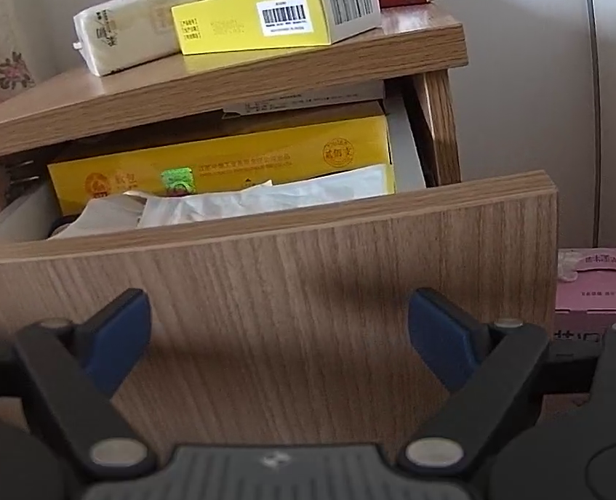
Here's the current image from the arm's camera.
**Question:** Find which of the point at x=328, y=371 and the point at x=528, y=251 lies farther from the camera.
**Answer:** The point at x=328, y=371

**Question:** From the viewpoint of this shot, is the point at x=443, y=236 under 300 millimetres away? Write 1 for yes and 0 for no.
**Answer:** 1

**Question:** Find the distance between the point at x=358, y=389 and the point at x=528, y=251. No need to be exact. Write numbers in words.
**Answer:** Eighty-five millimetres

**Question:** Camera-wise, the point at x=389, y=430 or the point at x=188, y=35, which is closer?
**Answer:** The point at x=389, y=430

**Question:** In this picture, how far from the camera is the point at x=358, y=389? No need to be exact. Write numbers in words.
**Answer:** Two hundred ten millimetres

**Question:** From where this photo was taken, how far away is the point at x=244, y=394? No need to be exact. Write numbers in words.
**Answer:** Two hundred eighteen millimetres

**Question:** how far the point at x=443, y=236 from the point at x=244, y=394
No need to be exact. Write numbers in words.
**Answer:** One hundred five millimetres

